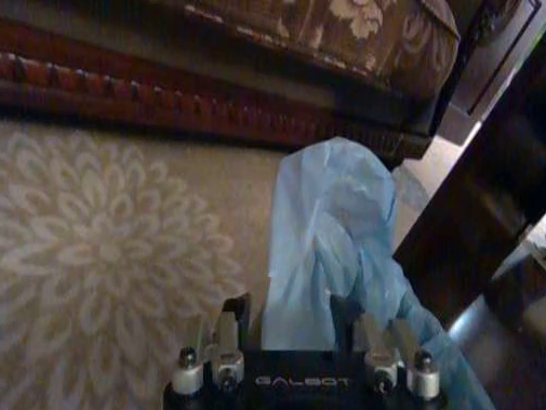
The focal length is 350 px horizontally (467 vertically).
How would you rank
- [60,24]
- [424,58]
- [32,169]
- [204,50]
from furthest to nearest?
[424,58] → [204,50] → [32,169] → [60,24]

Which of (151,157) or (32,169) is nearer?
(32,169)

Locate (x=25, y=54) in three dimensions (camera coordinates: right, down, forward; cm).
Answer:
(-33.5, -15.2, 47.2)

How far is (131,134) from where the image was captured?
713 mm

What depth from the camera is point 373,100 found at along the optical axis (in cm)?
101.9

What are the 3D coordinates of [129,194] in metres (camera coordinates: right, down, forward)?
(-0.251, -0.014, 0.616)

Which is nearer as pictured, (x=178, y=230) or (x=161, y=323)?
(x=161, y=323)

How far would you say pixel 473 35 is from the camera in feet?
3.597

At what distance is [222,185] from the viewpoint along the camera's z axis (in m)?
0.775

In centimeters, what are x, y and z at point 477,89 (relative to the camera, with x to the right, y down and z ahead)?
(142.3, -60.4, 241.7)

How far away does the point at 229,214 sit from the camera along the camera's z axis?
0.729 metres

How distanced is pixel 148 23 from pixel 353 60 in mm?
394

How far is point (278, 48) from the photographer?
601mm

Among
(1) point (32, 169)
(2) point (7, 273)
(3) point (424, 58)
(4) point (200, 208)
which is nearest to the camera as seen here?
(2) point (7, 273)

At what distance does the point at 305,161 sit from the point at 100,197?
44.3 centimetres

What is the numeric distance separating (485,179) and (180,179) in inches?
22.39

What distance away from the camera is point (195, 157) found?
783mm

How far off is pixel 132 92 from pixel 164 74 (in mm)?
60

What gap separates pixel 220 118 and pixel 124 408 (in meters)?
0.433

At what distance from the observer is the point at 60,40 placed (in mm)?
491

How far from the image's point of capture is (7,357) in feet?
1.253

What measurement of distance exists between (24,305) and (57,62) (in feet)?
0.836

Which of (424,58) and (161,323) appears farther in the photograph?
(424,58)
